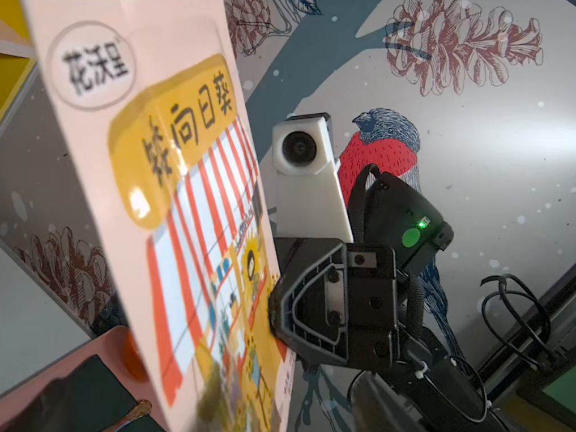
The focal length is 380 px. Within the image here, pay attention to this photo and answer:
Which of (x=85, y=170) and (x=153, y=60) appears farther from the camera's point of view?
(x=153, y=60)

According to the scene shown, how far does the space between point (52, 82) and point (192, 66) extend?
0.057 metres

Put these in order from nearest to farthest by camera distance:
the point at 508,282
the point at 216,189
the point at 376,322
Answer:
the point at 216,189 < the point at 376,322 < the point at 508,282

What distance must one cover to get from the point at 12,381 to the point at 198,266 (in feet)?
1.970

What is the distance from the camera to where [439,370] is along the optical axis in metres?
0.363

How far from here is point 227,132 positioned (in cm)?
12.8

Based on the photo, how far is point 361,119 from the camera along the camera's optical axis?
708 millimetres

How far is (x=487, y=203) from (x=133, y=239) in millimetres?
747

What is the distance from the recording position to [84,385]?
596 millimetres

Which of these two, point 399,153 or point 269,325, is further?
point 399,153

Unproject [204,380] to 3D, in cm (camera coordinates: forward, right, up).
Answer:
(9.6, -2.2, -3.8)

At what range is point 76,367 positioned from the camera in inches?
24.04

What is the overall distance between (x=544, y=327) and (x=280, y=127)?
0.650m

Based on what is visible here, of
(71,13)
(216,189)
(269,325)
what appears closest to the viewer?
(71,13)

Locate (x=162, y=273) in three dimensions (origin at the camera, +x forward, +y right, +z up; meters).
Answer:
(0.080, -0.027, -0.011)

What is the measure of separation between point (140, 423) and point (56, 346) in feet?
0.614

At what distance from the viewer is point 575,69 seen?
0.689m

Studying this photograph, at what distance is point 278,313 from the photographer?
0.578ft

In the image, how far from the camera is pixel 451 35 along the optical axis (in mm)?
683

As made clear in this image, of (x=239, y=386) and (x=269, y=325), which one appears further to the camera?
(x=269, y=325)

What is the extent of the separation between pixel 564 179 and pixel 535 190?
0.044m

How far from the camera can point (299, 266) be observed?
209 mm

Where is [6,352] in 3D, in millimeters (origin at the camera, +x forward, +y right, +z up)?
(537, -433, -199)
